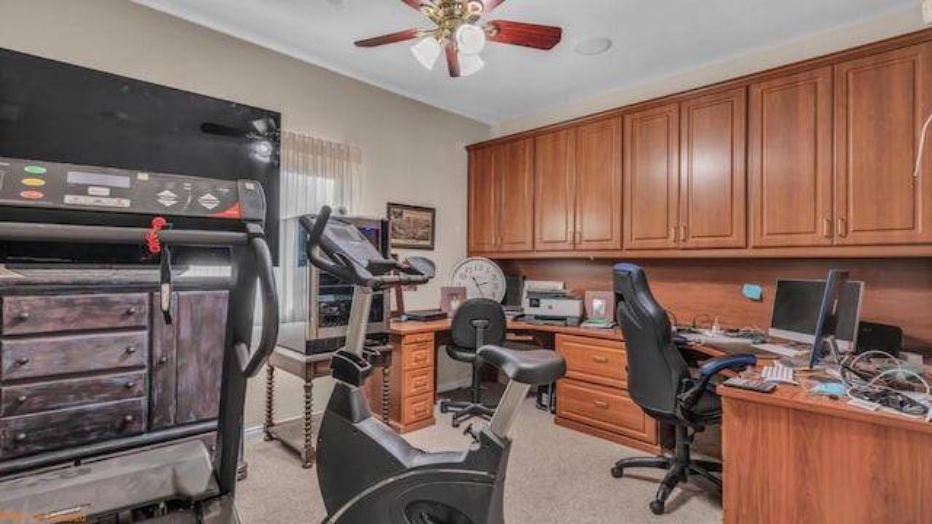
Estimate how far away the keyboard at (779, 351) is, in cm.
260.9
